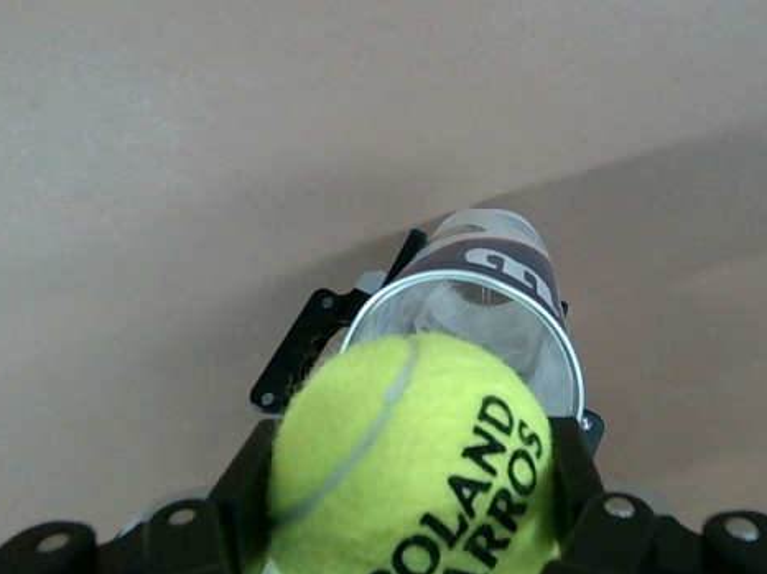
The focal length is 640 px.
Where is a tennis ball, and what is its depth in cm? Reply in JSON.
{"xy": [413, 471], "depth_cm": 11.6}
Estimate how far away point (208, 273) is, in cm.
41.0
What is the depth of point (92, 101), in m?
0.387
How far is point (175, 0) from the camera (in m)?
0.371
